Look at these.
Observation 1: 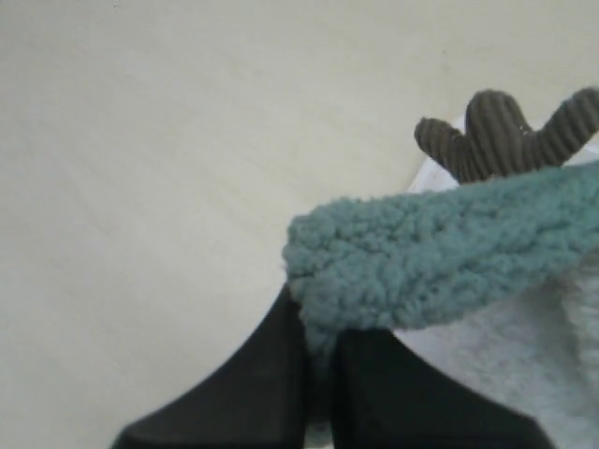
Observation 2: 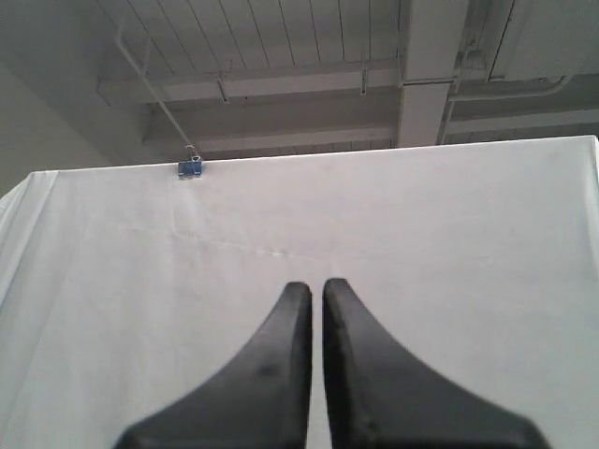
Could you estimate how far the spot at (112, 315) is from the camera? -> ~90.5cm
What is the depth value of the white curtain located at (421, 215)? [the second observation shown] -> ~92.5cm
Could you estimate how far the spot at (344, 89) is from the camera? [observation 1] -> ~34.3cm
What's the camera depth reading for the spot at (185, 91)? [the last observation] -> ~489.6cm
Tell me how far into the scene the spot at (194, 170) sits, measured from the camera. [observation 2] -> ~105.5cm
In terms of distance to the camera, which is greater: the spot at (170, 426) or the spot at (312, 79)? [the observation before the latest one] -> The spot at (312, 79)
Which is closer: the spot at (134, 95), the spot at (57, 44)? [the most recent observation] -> The spot at (57, 44)
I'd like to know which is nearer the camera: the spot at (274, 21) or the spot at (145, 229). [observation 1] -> The spot at (145, 229)
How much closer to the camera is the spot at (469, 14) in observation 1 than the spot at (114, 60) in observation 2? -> 445.0cm
